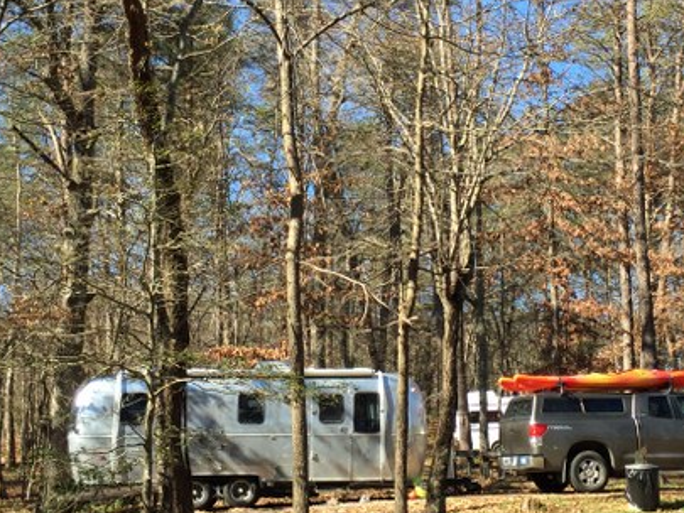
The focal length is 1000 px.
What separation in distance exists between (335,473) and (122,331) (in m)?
10.9

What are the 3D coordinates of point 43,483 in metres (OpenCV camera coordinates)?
(-2.27, 1.72, 7.86)

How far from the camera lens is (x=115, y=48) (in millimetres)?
10610

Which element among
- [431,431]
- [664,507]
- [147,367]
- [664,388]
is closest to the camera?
[147,367]

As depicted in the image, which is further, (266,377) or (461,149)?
(461,149)

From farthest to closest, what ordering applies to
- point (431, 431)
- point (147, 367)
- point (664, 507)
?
point (431, 431)
point (664, 507)
point (147, 367)

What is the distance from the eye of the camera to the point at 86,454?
28.2ft

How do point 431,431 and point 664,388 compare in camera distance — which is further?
point 431,431

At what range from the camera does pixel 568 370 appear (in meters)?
27.6

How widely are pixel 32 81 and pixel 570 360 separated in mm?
18123

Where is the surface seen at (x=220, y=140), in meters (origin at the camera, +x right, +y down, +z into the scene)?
(-1.16, -1.11, 9.56)

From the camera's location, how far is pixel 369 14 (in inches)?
423

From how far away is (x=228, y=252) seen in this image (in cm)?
878

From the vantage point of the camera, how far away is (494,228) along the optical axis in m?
21.0

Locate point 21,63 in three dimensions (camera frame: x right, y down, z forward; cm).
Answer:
(-384, -232, 1205)

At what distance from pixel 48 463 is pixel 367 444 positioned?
10.6 metres

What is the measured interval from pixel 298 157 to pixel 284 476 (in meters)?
9.46

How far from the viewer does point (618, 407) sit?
1651cm

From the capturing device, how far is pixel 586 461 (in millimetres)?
16664

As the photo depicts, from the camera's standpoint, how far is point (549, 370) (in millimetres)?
27669

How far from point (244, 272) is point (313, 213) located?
32.3 ft

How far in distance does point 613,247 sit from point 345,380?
9.80 m
